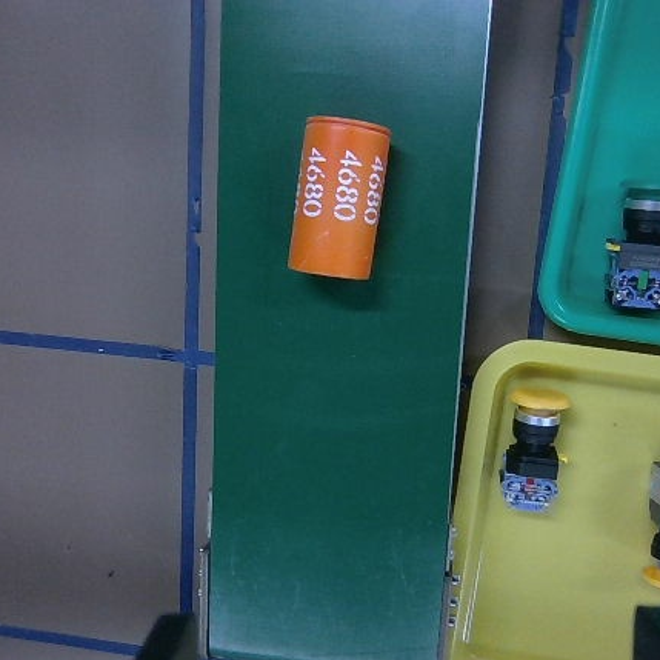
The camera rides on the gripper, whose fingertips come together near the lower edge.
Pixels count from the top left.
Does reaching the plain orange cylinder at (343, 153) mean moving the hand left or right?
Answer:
left
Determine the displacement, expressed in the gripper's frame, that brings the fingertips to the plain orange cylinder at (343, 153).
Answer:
left: 0.020 m / up: 0.151 m / forward: 0.226 m
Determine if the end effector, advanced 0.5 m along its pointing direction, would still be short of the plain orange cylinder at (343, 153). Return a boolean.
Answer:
false
